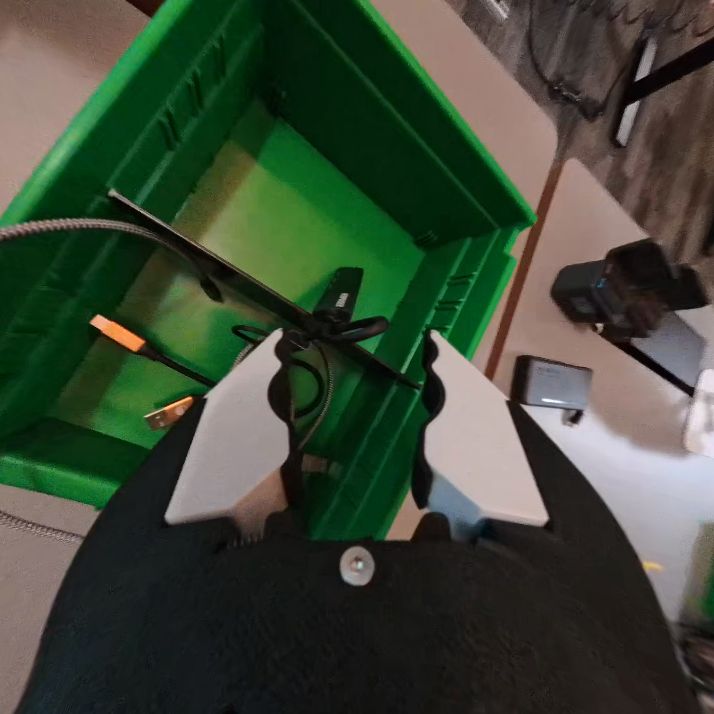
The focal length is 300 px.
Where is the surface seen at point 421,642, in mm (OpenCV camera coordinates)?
(9, 40, 42)

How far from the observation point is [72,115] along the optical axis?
0.181 m

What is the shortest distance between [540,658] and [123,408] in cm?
24.8

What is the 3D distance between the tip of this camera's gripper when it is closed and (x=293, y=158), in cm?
16.9

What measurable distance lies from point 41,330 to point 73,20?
0.190m

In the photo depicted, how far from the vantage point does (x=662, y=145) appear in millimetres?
1726

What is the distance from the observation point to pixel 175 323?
0.698 ft

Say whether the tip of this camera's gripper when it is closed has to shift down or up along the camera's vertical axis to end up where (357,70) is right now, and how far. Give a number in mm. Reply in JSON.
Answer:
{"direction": "up", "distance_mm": 151}

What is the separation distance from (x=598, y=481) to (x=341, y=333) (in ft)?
1.776

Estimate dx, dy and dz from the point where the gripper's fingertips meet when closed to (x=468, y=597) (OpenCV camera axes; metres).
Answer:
(0.017, 0.051, -0.107)

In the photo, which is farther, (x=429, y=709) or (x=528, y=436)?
(x=528, y=436)

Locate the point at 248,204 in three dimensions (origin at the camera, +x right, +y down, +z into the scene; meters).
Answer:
(-0.081, -0.114, 0.224)

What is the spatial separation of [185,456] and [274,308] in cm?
15.0

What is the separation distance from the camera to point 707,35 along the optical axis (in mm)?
1768

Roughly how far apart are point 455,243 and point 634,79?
87.70 inches

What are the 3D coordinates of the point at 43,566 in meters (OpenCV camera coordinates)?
(-0.208, 0.139, 0.199)

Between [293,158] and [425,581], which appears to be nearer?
[425,581]

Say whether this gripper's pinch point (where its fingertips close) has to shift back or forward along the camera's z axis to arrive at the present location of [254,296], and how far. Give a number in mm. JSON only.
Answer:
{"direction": "forward", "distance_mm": 55}

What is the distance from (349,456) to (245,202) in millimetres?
207

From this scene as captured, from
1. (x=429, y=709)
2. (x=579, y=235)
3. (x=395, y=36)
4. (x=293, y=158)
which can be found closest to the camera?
(x=429, y=709)

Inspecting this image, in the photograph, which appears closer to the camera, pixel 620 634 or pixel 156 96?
pixel 620 634

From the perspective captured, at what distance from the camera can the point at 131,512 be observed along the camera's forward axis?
61mm

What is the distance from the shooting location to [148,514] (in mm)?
60

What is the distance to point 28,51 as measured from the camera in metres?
0.171

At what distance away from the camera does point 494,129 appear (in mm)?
315

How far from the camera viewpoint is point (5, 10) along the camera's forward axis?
16.6 cm

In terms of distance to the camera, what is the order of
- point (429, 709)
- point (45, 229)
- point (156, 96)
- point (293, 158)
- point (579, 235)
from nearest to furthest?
point (429, 709) < point (45, 229) < point (156, 96) < point (293, 158) < point (579, 235)
